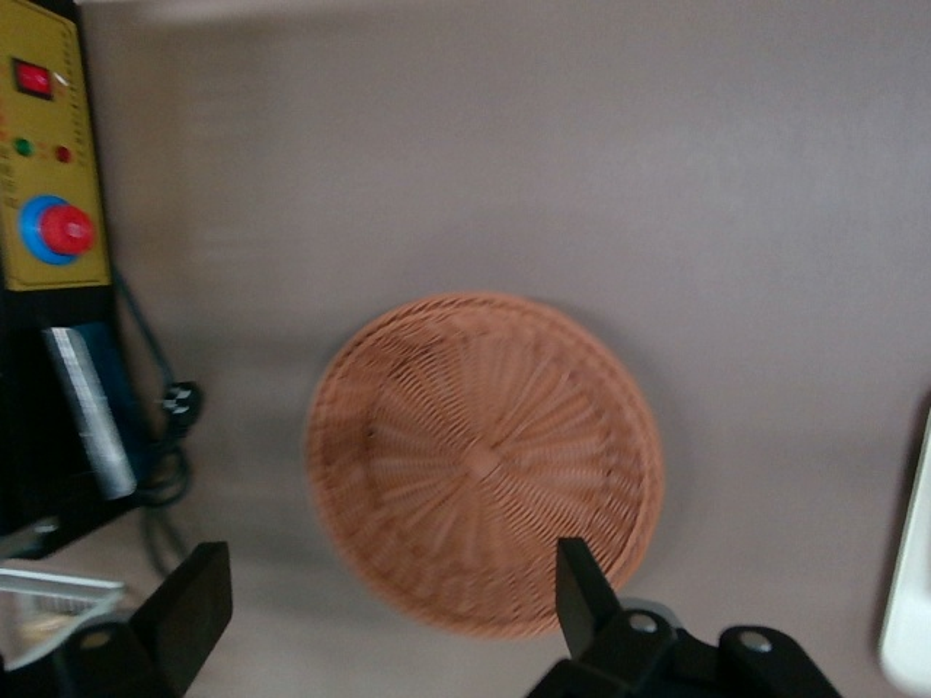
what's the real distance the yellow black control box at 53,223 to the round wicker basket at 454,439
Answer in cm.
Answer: 38.0
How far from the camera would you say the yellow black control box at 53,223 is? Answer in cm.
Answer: 46.3
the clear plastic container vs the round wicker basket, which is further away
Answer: clear plastic container
